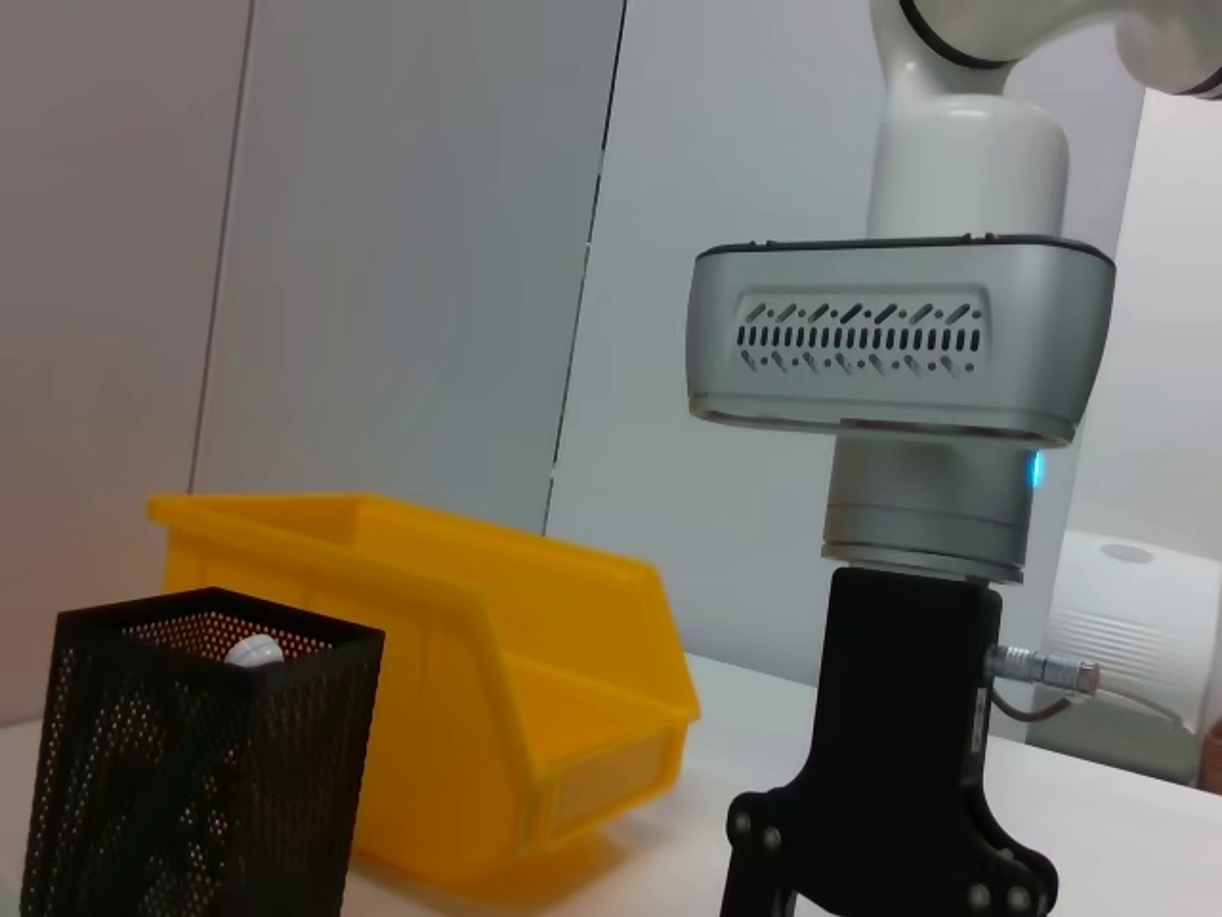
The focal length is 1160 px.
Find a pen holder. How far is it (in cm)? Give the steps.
Pixel: (191, 765)
Endpoints: (41, 742), (360, 783)
Span in the image = √((360 - 41)² + (783 - 742)²) = 322 px
Real span ≈ 9.7 cm
Distance = focal length × real span / span in the image = 1160 × 9.7 / 322 = 34.9 cm
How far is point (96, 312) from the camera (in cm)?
55.8
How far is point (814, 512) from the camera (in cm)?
91.1
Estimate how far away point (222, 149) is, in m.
0.608
